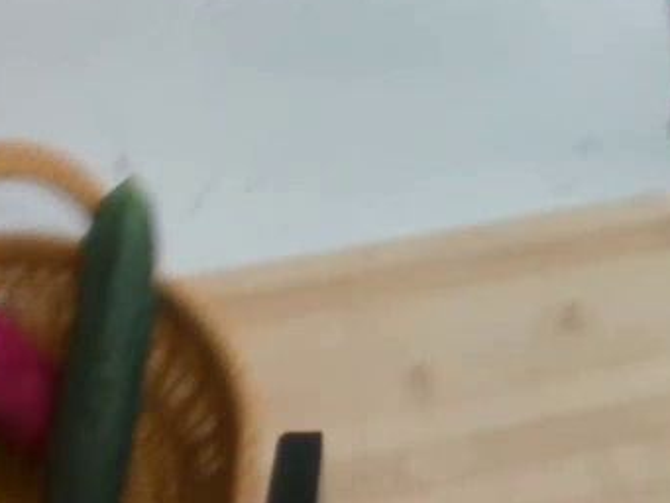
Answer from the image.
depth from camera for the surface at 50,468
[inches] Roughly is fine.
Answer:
21
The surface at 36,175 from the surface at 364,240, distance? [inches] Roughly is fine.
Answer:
8
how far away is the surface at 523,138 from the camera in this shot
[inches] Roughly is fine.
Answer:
31
